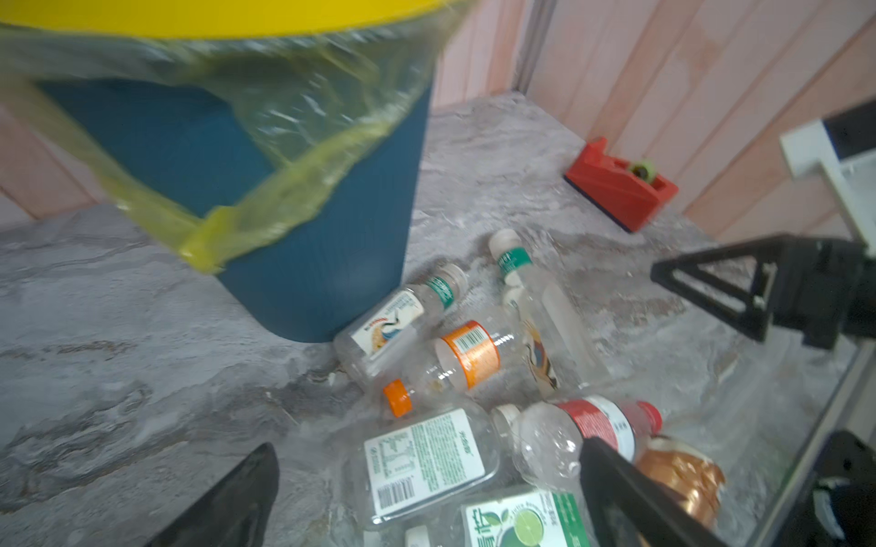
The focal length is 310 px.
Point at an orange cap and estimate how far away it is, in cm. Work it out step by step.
Position in the image: (397, 392)
Edge pixels: (391, 382), (405, 413)
Apparent size = √((405 - 391)² + (413 - 382)²) = 34 px
Real size ≈ 2.9 cm
Depth = focal length · real size / apparent size = 310 · 2.9 / 34 = 26.4 cm
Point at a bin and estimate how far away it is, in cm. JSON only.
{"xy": [251, 139], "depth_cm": 13.8}
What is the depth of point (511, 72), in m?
0.725
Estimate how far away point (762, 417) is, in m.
0.352
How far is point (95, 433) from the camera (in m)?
0.280
